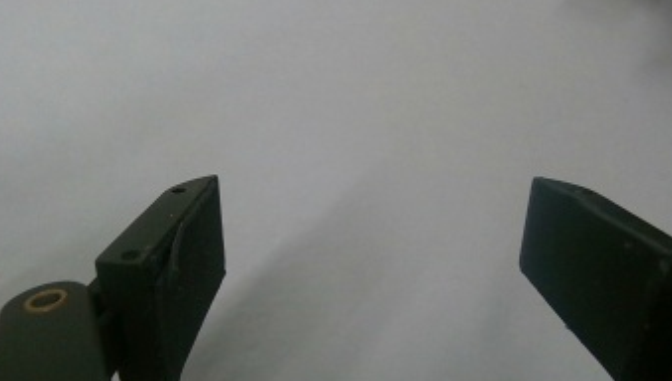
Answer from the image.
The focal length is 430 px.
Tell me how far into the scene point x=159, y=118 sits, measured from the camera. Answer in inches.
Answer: About 6.2 in from the camera.
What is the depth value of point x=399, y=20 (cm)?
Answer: Its depth is about 21.8 cm.
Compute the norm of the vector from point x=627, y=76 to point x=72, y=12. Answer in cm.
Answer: Roughly 27.5 cm.
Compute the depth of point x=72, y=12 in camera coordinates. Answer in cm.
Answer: Roughly 17.2 cm.
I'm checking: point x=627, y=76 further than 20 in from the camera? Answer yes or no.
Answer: no
